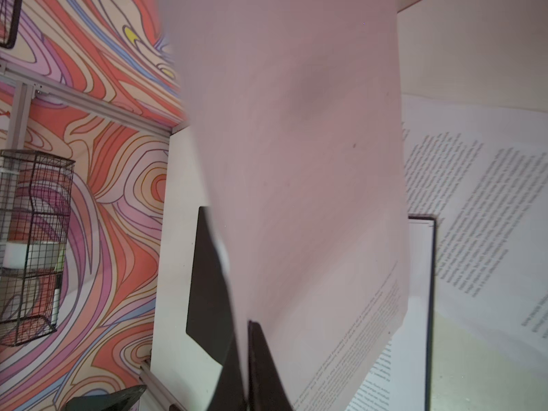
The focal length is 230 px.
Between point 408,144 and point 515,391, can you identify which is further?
point 408,144

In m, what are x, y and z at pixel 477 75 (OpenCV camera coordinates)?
(0.227, -0.138, 0.292)

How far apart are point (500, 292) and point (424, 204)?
103mm

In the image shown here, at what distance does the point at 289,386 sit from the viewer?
0.127m

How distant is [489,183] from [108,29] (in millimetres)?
639

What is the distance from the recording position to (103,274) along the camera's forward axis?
630 millimetres

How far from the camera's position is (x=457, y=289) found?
27.7 centimetres

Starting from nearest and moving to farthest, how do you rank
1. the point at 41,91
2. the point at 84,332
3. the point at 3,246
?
1. the point at 3,246
2. the point at 41,91
3. the point at 84,332

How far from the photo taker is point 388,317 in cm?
24.5

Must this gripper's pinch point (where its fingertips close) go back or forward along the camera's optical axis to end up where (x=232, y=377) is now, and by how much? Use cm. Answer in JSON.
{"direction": "back", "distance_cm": 2.9}

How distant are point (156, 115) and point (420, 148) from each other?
71.9 centimetres

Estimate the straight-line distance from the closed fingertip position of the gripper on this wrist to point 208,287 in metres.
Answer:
0.478

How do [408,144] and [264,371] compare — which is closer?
[264,371]

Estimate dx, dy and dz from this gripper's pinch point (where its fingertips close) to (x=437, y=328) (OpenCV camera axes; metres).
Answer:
(0.193, 0.079, 0.189)

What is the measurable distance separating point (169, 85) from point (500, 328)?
0.713 metres

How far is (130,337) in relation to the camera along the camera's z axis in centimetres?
67.7

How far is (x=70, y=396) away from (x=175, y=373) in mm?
301

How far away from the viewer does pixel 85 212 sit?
0.601m

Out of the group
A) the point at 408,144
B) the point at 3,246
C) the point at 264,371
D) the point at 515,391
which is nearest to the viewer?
the point at 264,371

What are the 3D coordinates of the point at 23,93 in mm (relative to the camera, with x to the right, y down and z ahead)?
(-614, -258, 487)

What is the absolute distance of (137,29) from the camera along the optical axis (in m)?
0.414

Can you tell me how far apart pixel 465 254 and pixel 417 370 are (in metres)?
0.135

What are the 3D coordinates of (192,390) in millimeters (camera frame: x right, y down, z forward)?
(-196, 412, 526)

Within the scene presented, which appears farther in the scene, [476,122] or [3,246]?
[3,246]

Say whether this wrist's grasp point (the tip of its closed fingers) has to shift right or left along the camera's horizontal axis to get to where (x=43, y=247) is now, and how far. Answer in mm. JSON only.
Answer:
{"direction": "left", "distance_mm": 479}

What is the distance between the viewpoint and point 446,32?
31.5 cm

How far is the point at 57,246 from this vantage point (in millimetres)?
458
